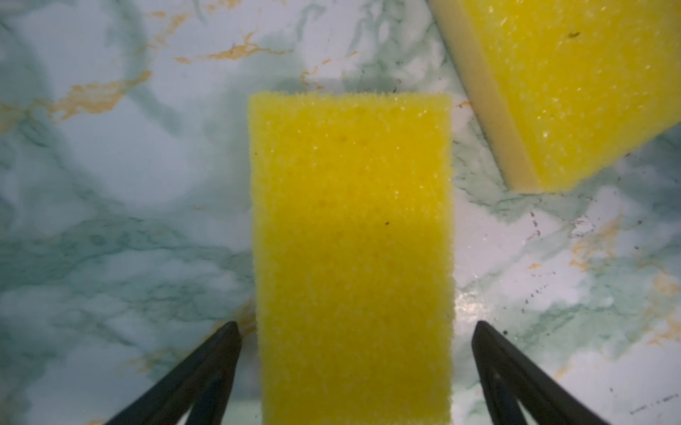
Query: Put a dot at the midpoint of the yellow sponge located at [571, 68] and the bright-yellow foam sponge located at [351, 157]: is the bright-yellow foam sponge located at [351, 157] to the dot's right or left?
Result: left
Query: Rotate the picture 270 degrees clockwise. Does the yellow sponge located at [571, 68] end up above or below the bright-yellow foam sponge located at [351, 157]?
Result: above
